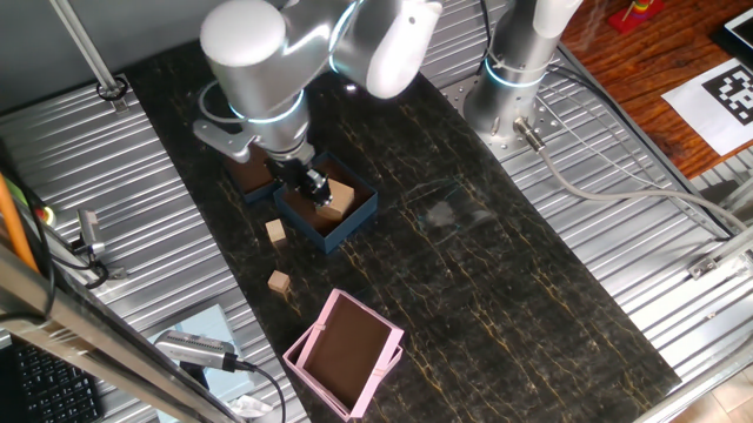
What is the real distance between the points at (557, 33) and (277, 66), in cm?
58.4
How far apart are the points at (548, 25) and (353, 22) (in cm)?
45.7
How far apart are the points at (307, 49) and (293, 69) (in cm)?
3.0
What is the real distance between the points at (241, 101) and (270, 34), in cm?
10.9
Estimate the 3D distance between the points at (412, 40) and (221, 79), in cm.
22.8
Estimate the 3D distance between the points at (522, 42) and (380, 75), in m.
0.465
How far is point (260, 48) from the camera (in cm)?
59.0
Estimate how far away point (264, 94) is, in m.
0.653
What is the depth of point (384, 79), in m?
0.635
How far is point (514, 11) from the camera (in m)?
0.958
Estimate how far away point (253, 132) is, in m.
0.732
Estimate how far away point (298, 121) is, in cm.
73.9
